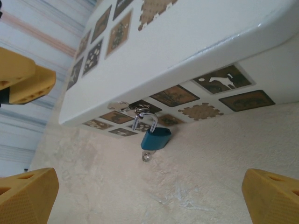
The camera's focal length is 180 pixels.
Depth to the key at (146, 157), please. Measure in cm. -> Roughly 21.0 cm.
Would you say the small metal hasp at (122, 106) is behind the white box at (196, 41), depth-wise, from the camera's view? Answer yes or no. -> Yes.
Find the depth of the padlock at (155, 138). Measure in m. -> Roughly 0.178 m.
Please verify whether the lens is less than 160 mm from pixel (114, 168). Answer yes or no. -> No.
